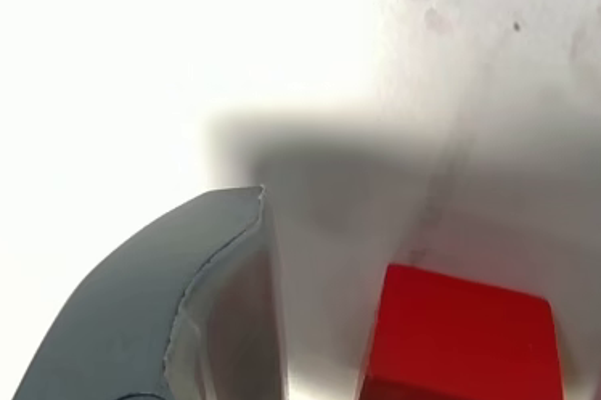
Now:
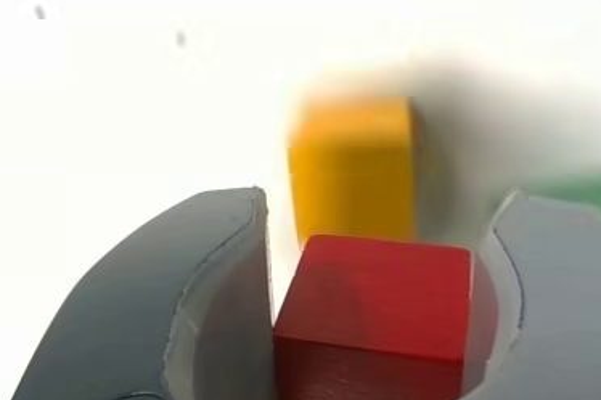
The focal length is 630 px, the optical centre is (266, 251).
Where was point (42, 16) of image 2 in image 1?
hidden
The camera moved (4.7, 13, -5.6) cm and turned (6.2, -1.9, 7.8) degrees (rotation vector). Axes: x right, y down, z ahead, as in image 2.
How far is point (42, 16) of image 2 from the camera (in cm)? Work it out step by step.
Match in image 1: hidden, so can't triangulate
Estimated depth ≈ 24.6 cm
